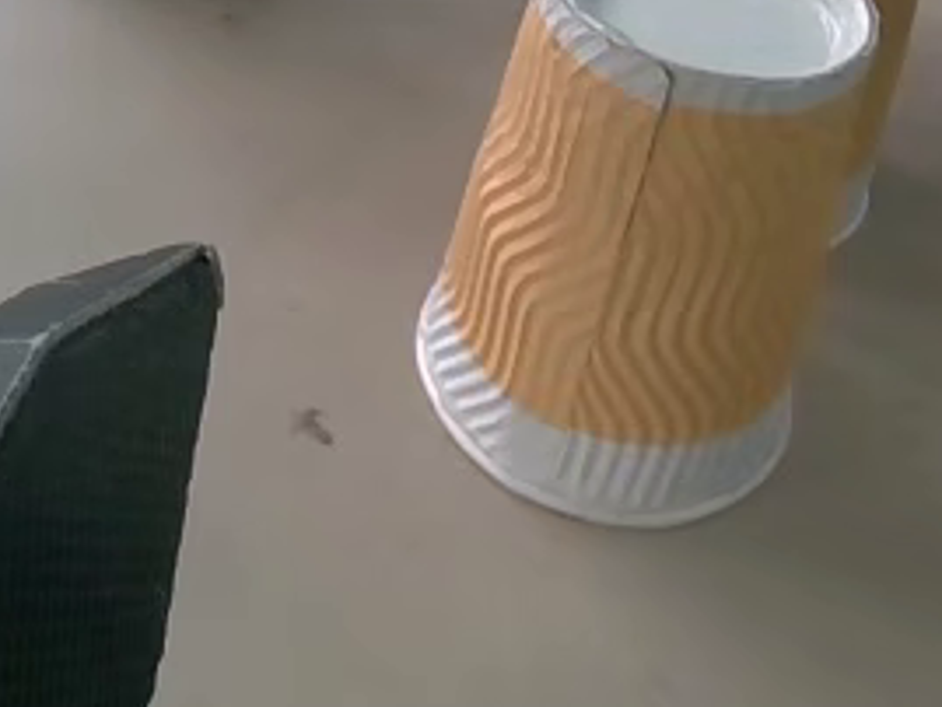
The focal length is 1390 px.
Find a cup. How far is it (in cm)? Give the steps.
Pixel: (618, 313)
Endpoints: (473, 175), (825, 254)
Size in pixels = √((825 - 473)² + (254 - 175)²) = 361 px
Physical size ≈ 5.8 cm
Distance = focal length · physical size / size in pixels = 1390 · 5.8 / 361 = 22.3 cm
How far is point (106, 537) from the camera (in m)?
0.078
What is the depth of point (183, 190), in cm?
27.5
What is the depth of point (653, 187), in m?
0.201
